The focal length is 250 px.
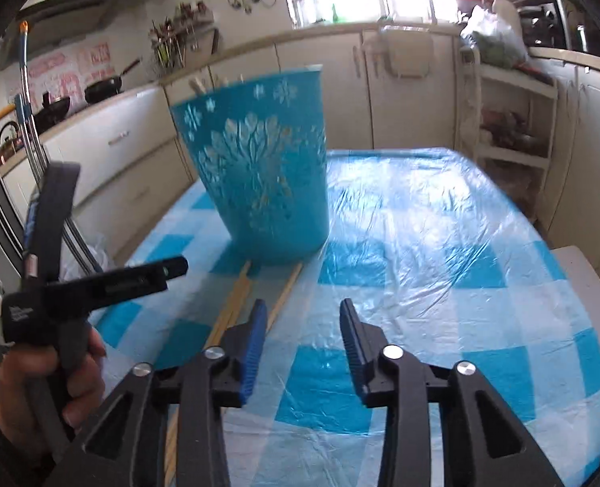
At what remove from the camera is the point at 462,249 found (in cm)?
19.4

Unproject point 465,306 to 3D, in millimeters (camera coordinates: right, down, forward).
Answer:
(123, 47, 149)

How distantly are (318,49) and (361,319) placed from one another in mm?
1042

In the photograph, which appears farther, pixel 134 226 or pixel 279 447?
pixel 134 226

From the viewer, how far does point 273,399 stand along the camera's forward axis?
5.07 inches

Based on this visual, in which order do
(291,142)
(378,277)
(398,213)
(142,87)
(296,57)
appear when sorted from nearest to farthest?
1. (291,142)
2. (378,277)
3. (398,213)
4. (296,57)
5. (142,87)

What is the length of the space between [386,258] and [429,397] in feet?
0.500

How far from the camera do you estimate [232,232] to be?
216 millimetres

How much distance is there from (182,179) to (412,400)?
1587mm

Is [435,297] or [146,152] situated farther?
[146,152]

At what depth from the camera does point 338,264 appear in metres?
0.213

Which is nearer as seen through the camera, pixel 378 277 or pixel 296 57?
pixel 378 277

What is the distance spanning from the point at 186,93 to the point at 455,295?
1419 mm

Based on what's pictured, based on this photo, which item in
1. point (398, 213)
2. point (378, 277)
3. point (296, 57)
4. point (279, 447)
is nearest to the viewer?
point (279, 447)

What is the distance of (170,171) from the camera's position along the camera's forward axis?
127.0 cm

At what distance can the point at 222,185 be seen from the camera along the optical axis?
172 millimetres

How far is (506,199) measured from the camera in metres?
0.230

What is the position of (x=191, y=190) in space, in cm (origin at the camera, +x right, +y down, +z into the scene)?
(-18.9, -9.2, 39.6)

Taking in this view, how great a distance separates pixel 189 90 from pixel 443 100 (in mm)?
1214

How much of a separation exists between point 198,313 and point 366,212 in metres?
0.199

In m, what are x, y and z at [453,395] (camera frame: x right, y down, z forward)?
(0.049, 0.049, 0.056)

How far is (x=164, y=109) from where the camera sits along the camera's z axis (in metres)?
1.087

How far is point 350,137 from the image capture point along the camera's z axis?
3.274ft
